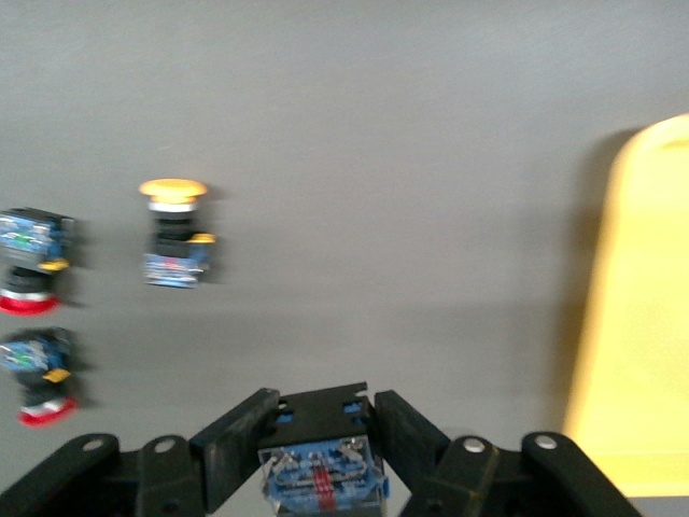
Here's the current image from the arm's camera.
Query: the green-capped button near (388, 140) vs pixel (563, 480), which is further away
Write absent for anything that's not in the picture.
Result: absent
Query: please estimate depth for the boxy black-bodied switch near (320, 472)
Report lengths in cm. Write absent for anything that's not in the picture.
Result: 11.7
